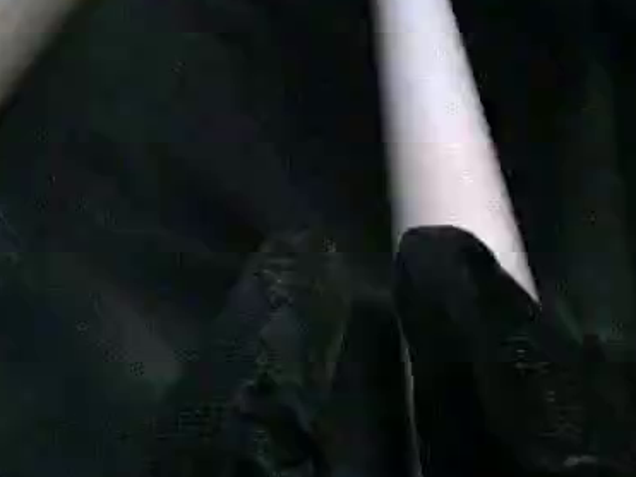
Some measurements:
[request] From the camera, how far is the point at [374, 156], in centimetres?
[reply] 25.2 centimetres.
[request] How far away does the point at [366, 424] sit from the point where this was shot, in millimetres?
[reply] 191 millimetres.
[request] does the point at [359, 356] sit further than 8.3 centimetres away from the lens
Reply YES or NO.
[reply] YES.
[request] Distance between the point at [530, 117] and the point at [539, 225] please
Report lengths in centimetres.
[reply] 5.6 centimetres.
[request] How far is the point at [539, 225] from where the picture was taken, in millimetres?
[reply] 235 millimetres.
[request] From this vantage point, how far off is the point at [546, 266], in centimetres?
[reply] 22.5 centimetres.
